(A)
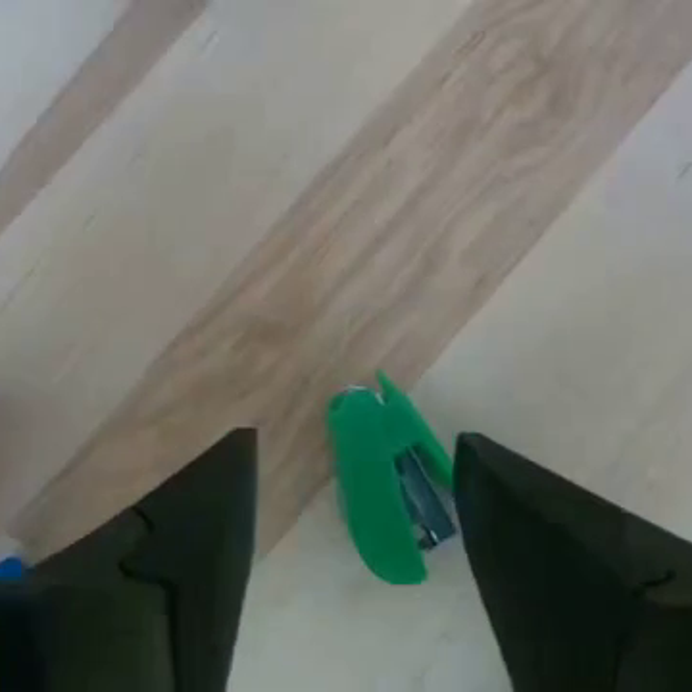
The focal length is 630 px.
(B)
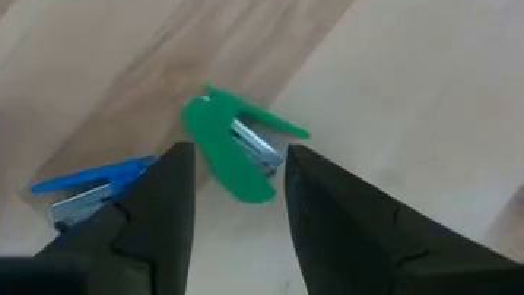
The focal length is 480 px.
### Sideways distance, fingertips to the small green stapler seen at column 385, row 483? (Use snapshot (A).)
0.8 centimeters to the right

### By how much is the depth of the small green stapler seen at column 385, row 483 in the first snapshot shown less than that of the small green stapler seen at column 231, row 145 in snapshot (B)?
2.2 centimeters

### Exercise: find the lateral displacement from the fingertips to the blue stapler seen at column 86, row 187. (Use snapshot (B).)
4.7 centimeters to the left

